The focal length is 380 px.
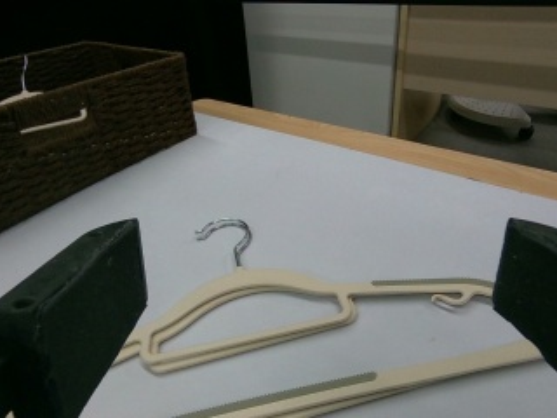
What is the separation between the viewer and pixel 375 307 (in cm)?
28.4

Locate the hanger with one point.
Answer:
(265,291)

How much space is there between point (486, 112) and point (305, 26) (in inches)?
35.58

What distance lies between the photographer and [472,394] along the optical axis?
223 mm

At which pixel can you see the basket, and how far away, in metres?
[91,112], 0.443 metres

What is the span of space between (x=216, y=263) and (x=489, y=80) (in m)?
1.32

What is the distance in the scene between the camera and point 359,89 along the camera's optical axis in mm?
1549

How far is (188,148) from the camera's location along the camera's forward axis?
54.1 cm

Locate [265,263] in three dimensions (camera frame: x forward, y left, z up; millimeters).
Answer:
(336, 11, -49)

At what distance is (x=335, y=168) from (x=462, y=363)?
270mm

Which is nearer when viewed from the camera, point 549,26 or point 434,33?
point 549,26

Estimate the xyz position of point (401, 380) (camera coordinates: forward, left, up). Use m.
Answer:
(0.233, -0.076, -0.107)

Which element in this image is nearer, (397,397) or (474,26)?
(397,397)

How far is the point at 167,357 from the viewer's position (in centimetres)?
26.2

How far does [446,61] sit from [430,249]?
49.18 inches

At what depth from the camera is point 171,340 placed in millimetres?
278

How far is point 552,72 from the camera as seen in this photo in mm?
1159

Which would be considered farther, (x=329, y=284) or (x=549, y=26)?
(x=549, y=26)

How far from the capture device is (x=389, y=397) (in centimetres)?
22.8
